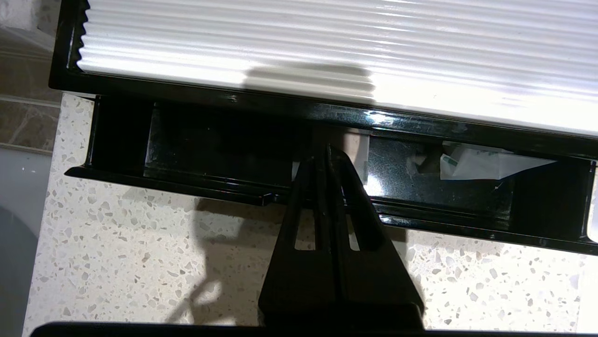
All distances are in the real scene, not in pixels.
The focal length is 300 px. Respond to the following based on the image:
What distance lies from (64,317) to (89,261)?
0.120 feet

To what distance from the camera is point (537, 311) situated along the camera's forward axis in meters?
0.162

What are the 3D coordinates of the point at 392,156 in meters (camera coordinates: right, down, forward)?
(0.049, -0.010, 0.159)

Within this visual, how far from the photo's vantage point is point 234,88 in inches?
4.31

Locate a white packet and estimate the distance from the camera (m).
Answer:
(481, 164), 0.122 m

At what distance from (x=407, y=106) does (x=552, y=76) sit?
4.8 centimetres

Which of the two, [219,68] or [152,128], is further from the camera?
[152,128]

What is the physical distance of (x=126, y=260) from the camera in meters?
0.179

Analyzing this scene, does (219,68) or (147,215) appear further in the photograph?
(147,215)

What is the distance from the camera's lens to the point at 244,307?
0.572 ft

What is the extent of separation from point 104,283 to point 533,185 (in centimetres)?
23.6

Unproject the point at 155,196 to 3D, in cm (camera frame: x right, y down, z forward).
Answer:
(-8.5, 1.3, 17.9)

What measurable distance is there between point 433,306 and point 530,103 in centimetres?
11.7

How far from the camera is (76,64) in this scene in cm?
11.3

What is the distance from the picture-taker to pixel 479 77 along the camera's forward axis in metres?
0.101

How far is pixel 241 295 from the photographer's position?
0.572ft

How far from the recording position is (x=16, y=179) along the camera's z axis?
440 millimetres

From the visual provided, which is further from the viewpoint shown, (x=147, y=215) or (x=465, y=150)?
(x=147, y=215)
